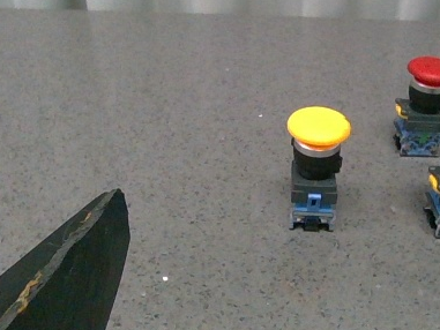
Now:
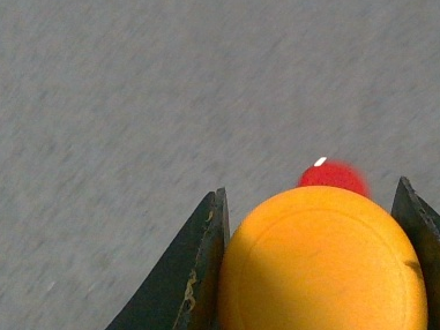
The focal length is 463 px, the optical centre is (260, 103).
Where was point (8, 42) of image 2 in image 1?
[196, 40]
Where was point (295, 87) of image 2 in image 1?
[401, 78]
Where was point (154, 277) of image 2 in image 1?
on the gripper
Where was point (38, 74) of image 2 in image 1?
[216, 55]
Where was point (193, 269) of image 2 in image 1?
on the gripper
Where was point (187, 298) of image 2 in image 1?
on the gripper
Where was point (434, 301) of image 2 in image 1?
on the gripper
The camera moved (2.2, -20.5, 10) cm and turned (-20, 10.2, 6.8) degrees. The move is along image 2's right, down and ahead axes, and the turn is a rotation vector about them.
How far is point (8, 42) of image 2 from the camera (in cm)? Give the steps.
Same point in image 1: (196, 40)
Lens distortion: small
Without the rotation = (196, 40) rotated by (20, -10.2, -6.8) degrees = (76, -133)
Disparity in y = -133 - 42 = -175 px
Pixels from centre = -133 - 103 = -236 px
Depth = (focal length * move down - pixels from centre * move ahead) / disparity = (463 * (-20.5) - (-236) * 10) / (-175) = (-9491.5 - (-2360)) / (-175) = -7131.5 / (-175) = 40.8 cm
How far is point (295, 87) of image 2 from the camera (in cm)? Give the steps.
Same point in image 1: (401, 78)
Lens distortion: small
Without the rotation = (401, 78) rotated by (20, -10.2, -6.8) degrees = (308, -103)
Disparity in y = -103 - 87 = -190 px
Pixels from centre = -103 - 103 = -206 px
Depth = (focal length * move down - pixels from centre * move ahead) / disparity = (463 * (-20.5) - (-206) * 10) / (-190) = (-9491.5 - (-2060)) / (-190) = -7431.5 / (-190) = 39.1 cm
